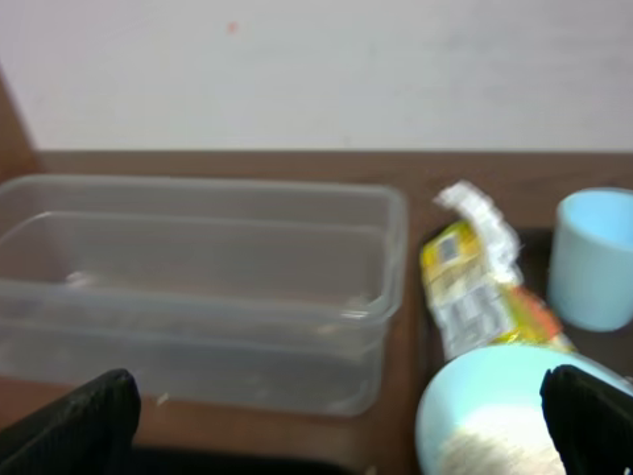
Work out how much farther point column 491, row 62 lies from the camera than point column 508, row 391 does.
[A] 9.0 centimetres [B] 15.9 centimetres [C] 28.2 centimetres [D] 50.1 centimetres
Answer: [C]
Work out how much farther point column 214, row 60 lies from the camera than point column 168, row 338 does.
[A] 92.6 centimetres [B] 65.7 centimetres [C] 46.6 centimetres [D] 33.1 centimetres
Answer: [D]
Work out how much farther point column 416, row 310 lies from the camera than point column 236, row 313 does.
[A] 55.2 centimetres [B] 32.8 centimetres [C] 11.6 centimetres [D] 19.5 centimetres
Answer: [C]
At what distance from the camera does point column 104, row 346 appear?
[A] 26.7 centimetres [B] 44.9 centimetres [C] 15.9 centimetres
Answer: [A]
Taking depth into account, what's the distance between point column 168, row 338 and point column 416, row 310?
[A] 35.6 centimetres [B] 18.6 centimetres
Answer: [B]
